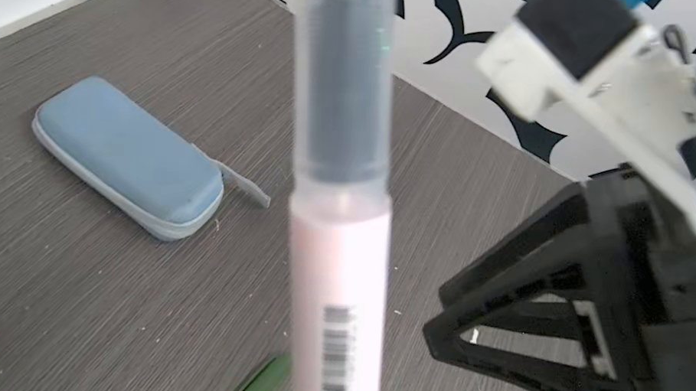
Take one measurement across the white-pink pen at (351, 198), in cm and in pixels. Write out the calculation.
Real span ≈ 1.0 cm
Edges: (291, 198), (390, 199)
Span in the image = √((390 − 291)² + (199 − 198)²) = 99 px
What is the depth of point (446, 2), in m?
0.660
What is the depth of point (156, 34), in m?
0.606
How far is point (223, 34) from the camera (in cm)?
63.8
